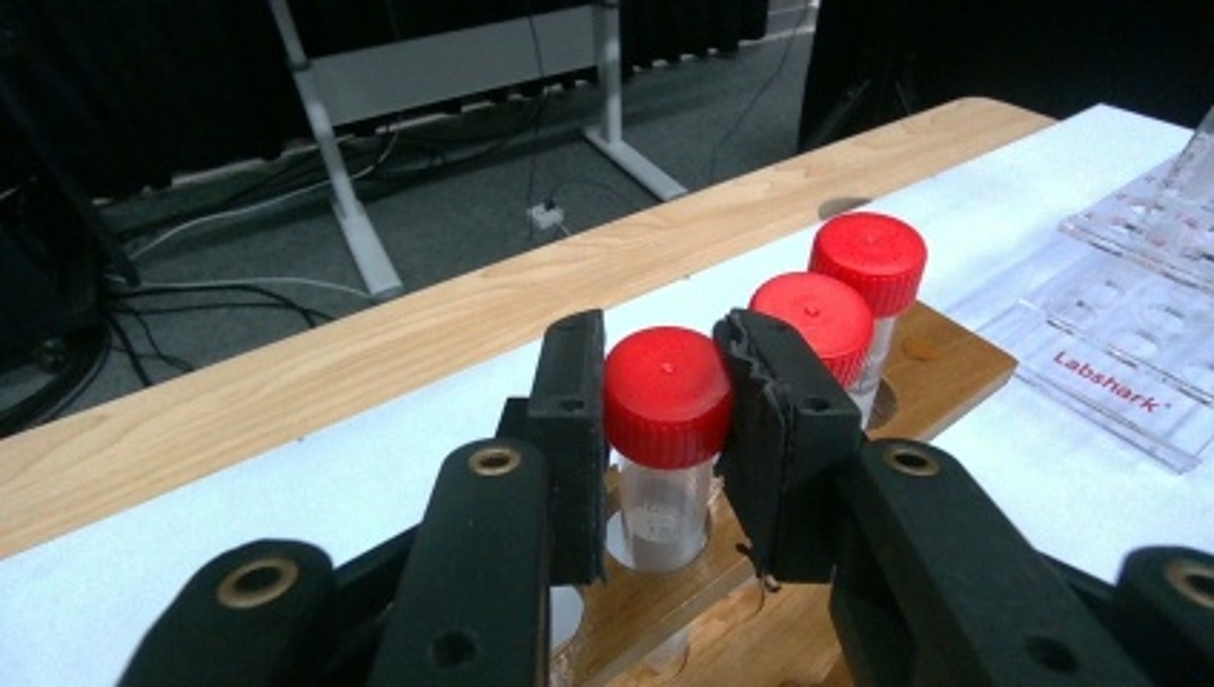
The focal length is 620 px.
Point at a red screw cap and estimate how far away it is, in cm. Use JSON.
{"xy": [805, 299], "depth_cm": 9.3}
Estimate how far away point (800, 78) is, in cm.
217.7
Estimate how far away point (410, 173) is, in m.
1.733
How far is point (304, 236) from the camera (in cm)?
154.3
